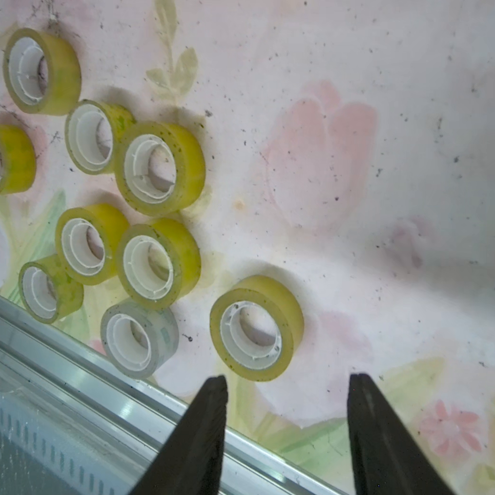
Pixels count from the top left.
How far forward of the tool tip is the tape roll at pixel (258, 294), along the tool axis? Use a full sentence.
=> Depth-wise, along the approach, the tape roll at pixel (258, 294) lies in front of the fingers by 64mm.
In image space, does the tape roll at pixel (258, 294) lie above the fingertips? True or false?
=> True.
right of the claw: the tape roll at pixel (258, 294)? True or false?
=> false
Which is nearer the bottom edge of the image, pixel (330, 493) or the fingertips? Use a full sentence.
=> Pixel (330, 493) is nearer the bottom of the image than the fingertips.
